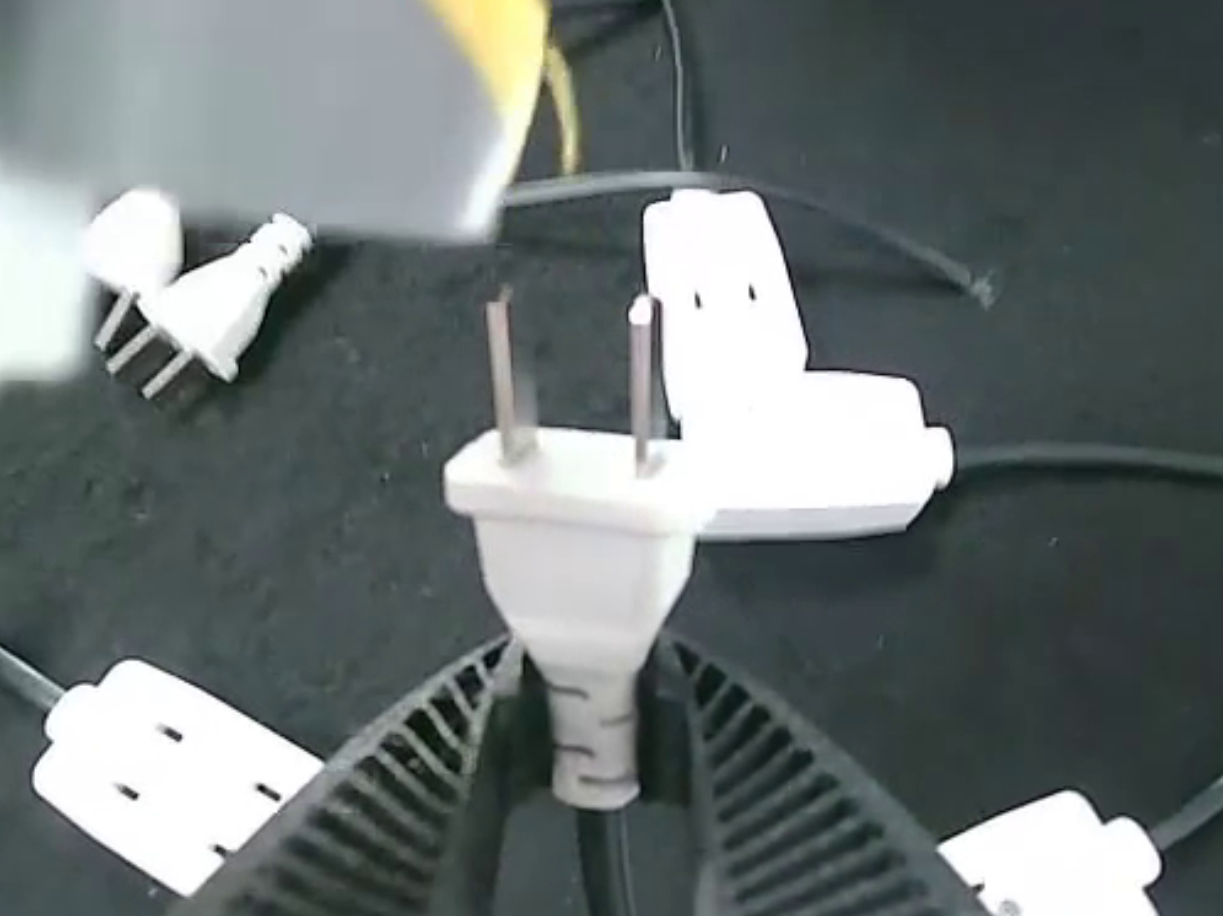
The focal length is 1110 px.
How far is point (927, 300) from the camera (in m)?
0.270
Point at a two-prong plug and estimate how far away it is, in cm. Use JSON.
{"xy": [575, 524], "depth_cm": 10.5}
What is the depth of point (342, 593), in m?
0.234
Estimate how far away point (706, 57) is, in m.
0.303
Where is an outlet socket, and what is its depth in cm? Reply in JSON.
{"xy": [723, 293], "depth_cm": 24.5}
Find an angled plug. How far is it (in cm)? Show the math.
Pixel: (219, 308)
Opposite edges: (174, 282), (256, 328)
Size in the image = sqrt((256 - 174)^2 + (328 - 282)^2) = 94 px
Real size ≈ 2.1 cm
Distance from the camera = focal length * real size / size in the image = 1110 * 2.1 / 94 = 24.8 cm
